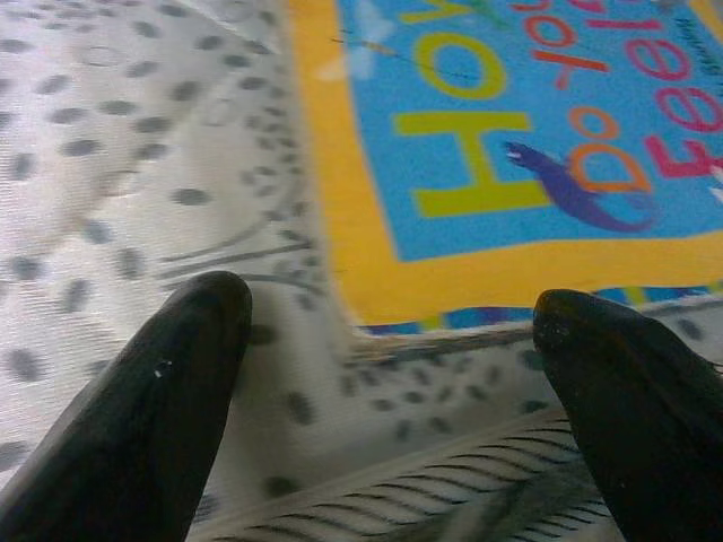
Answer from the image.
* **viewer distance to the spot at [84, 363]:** 3.7 in
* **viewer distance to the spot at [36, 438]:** 3.4 in
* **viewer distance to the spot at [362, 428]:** 3.8 in
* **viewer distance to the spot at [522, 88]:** 5.7 in
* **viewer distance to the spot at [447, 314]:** 4.3 in
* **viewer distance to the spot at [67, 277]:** 4.0 in
